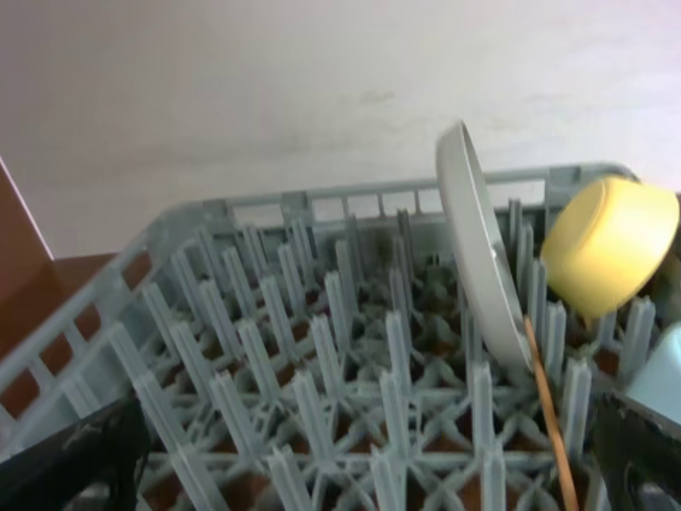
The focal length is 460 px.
Relative to the camera, the rack located at [203, 226] sits at a depth of 54.9 cm.
In the comparison between the bowl located at [612, 244] and the wall located at [274, 85], the closer to the camera is the bowl.
The surface at [319, 202] appears at a camera distance of 51.7 cm.
Depth comparison of the surface at [239, 290] and the surface at [87, 447]: the farther is the surface at [239, 290].
The direct distance between the rack located at [203, 226] and the wall located at [274, 85] works out to 19.0 cm.
Measured from the camera, the surface at [230, 382] is 29.6 cm away.
